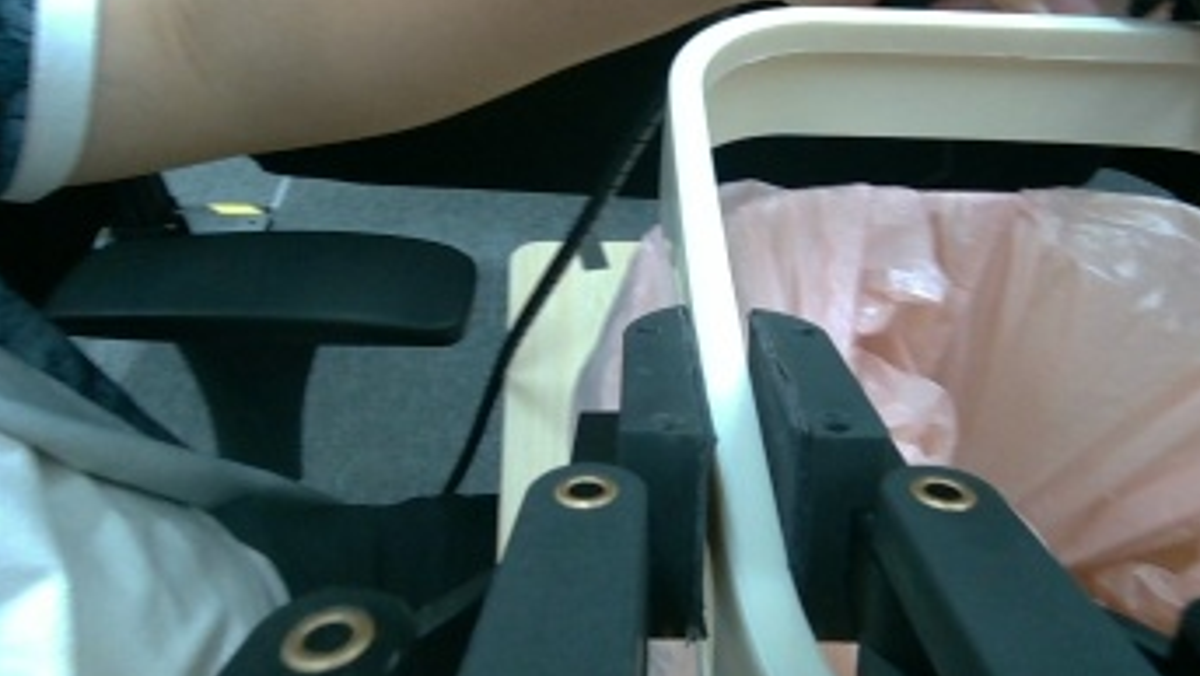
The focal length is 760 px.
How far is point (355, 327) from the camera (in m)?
0.480
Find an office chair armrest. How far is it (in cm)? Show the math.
Pixel: (348, 288)
Opposite edges: (61, 283), (474, 290)
Size in pixels = sqrt((474 - 61)**2 + (290 - 283)**2) = 413 px
Real size ~ 25.4 cm
Depth = focal length * real size / size in pixels = 760 * 25.4 / 413 = 46.7 cm
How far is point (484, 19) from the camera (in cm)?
29.5
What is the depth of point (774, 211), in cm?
19.9
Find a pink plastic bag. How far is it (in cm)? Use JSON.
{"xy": [1103, 352], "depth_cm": 21.4}
